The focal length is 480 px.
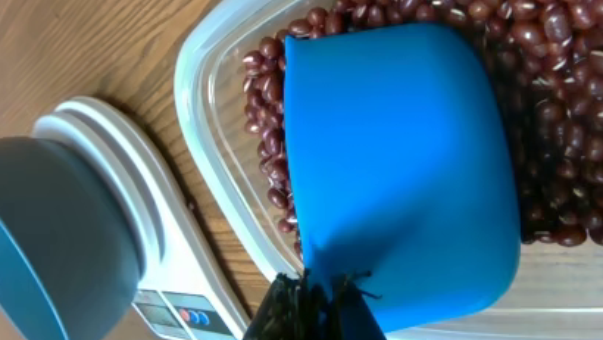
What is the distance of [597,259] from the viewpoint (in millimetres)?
171

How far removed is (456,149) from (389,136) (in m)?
0.016

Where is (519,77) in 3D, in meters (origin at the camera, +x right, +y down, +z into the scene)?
(0.056, -0.023, 0.116)

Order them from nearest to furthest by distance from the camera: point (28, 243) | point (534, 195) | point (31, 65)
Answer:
point (534, 195)
point (28, 243)
point (31, 65)

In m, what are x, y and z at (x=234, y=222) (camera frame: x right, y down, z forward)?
(-0.024, 0.019, 0.175)

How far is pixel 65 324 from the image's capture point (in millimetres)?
281

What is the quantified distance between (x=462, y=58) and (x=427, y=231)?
0.145 feet

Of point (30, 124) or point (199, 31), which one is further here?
point (30, 124)

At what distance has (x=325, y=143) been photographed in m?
0.109

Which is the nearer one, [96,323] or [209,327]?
[96,323]

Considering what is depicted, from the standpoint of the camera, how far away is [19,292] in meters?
0.394

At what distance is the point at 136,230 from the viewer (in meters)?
0.323

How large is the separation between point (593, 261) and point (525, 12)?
0.111m

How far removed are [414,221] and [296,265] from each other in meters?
0.080

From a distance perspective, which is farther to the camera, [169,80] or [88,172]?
[88,172]

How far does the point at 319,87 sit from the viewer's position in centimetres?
11.4

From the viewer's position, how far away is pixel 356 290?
85mm

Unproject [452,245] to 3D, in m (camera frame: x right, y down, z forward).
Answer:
(0.034, 0.017, 0.107)

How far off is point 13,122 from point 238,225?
1.422ft

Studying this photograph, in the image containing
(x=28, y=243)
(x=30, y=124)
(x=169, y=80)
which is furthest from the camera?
(x=30, y=124)

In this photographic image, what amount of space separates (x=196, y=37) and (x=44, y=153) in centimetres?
21.2

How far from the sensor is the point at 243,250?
0.326 metres

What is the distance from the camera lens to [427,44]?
11.6cm
